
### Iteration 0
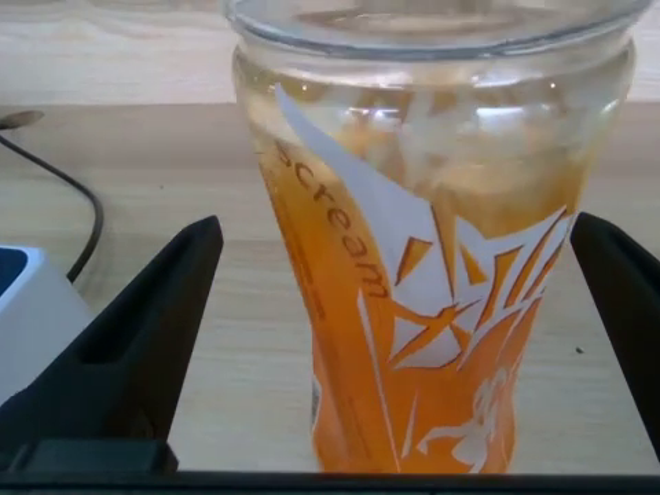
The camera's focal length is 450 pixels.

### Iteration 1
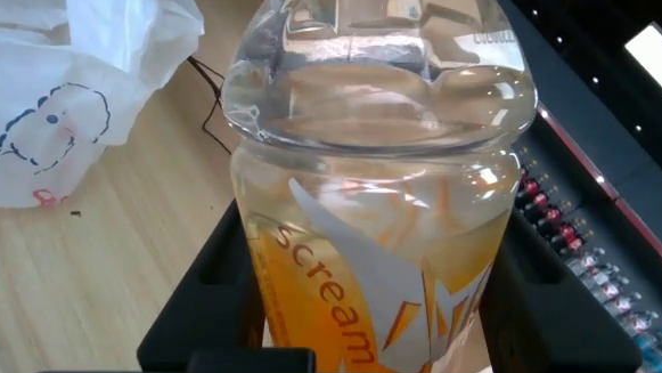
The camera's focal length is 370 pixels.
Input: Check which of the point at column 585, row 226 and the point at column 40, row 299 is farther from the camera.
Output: the point at column 585, row 226
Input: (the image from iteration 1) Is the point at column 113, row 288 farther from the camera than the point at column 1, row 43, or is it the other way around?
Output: the point at column 113, row 288
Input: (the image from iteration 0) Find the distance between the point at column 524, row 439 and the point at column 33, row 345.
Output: 7.6 inches
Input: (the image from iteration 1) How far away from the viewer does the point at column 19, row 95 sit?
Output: 7.0 inches
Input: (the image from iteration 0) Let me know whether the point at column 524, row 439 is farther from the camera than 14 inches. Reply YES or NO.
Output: NO
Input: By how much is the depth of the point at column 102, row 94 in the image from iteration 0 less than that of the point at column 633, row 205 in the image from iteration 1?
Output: 38.8 inches
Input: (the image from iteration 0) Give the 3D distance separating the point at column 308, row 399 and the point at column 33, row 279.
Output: 4.6 inches
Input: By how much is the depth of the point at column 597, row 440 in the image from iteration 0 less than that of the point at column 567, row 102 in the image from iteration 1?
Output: 57.2 inches
